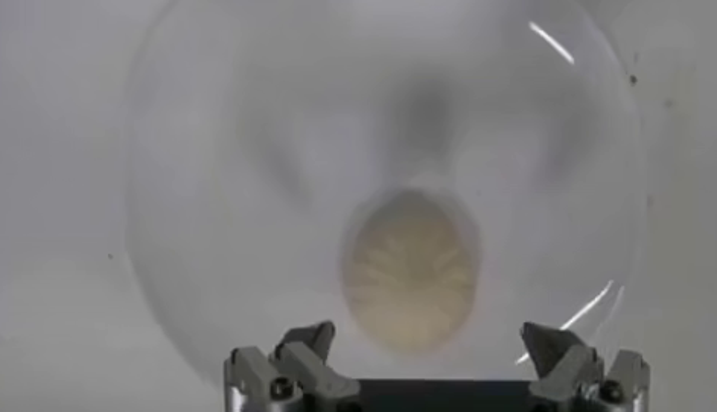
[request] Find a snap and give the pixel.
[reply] The camera can't see the snap from here.
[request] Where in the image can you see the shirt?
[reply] No shirt in view, so I can't say.
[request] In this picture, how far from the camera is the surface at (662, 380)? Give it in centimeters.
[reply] Approximately 31.5 cm
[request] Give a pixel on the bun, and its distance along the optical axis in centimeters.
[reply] (411, 271), 30.6 cm
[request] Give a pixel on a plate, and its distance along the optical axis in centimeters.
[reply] (218, 161), 30.1 cm
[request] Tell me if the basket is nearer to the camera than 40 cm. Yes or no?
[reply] The camera can't see the basket from here.
